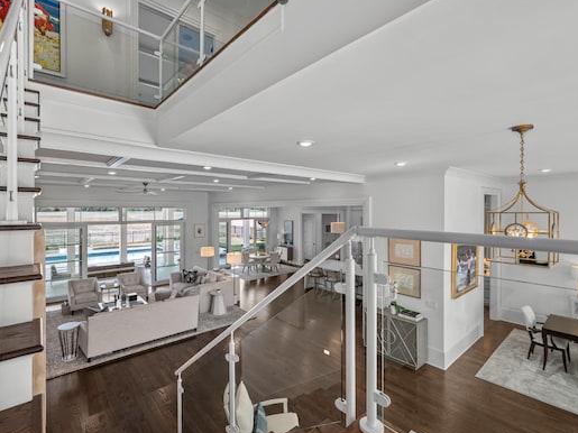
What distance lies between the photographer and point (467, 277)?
54.4 inches

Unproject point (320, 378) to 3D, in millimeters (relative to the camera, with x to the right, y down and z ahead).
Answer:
(252, 1379, 2498)

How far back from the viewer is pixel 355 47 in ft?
3.72

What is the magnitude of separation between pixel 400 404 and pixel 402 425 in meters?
0.43

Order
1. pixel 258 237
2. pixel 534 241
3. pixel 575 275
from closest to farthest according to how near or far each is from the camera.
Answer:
pixel 534 241 → pixel 575 275 → pixel 258 237

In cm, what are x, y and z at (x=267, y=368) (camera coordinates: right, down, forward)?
(-30, 197, 375)

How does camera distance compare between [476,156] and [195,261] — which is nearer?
[476,156]

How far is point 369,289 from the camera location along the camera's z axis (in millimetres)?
1323

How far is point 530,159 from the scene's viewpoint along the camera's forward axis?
3.72m

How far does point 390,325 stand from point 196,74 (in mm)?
2217

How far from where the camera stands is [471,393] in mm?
1352

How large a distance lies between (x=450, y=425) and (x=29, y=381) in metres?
1.69

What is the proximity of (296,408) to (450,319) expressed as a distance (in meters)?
2.43

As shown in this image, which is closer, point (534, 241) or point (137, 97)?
point (534, 241)

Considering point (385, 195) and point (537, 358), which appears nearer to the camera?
point (537, 358)

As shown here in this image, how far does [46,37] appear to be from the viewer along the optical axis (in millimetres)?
2930

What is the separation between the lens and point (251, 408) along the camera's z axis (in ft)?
8.38

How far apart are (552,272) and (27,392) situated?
24.0ft

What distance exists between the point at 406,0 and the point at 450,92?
78 centimetres

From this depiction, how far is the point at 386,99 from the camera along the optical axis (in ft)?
5.41

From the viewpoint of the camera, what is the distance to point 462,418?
1.36 m

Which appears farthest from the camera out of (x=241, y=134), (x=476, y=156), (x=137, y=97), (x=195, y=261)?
(x=195, y=261)

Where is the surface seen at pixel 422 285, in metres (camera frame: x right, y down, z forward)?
(0.81, 0.42, 1.83)
